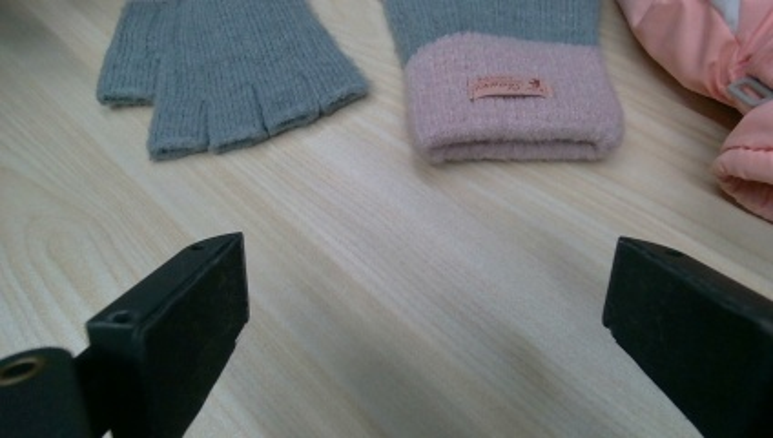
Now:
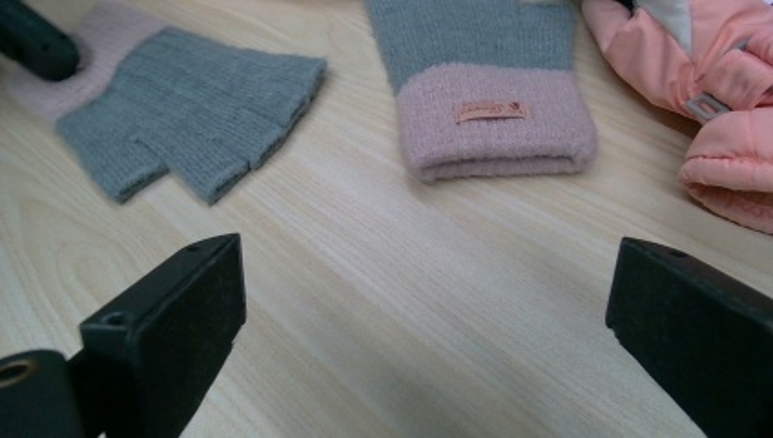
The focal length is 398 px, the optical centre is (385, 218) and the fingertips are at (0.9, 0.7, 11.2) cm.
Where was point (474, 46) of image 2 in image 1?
[491, 15]
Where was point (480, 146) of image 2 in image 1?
[495, 127]
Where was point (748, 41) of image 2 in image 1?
out of view
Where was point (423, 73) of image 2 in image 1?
[435, 43]
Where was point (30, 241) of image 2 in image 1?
out of view
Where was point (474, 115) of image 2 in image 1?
[490, 92]
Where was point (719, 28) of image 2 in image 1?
out of view
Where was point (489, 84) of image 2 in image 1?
[507, 58]
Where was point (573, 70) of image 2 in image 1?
[598, 46]
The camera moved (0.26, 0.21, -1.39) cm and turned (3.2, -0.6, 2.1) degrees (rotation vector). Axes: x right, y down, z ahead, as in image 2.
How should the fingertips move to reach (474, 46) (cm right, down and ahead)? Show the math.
Match in image 1: (491, 15)
Lens distortion: small
Corrected for the turn = (491, 15) rotated by (-3.2, 0.6, -2.1) degrees = (486, 38)
Shift in x = 486 - 474 = 12 px
Pixels from centre = 486 - 385 = 101 px
Depth = (focal length * move right - pixels from centre * move ahead) / shift = (398 * 0.26 - 101 * (-1.39)) / 12 = (103.48 - (-140.39)) / 12 = 243.87 / 12 = 20.3 cm
Right of the camera = (x - centre x) * depth / focal length = (474 - 385) * 20.3 / 398 = 4.5 cm
Down from the camera = (y - centre y) * depth / focal length = (46 - 218) * 20.3 / 398 = -8.8 cm
From the fingertips = (right, down, depth) - fingertips = (4.5, -8.8, 20.3) - (0.9, 0.7, 11.2) = (3.6, -9.5, 9.1) cm
If I closed now, would that point be between the fingertips? no
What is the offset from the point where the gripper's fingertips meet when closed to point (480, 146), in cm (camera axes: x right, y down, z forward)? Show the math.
Match in image 1: (495, 127)
Lens distortion: small, but the shift is too small to rely on once the turn is undone
Depth ≈ 15.8 cm
Right of the camera = (x - centre x) * depth / focal length = (480 - 385) * 15.8 / 398 = 3.8 cm
Down from the camera = (y - centre y) * depth / focal length = (146 - 218) * 15.8 / 398 = -2.9 cm
From the fingertips = (right, down, depth) - fingertips = (3.8, -2.9, 15.8) - (0.9, 0.7, 11.2) = (2.9, -3.6, 4.6) cm
If I closed now, would that point be between the fingertips? no
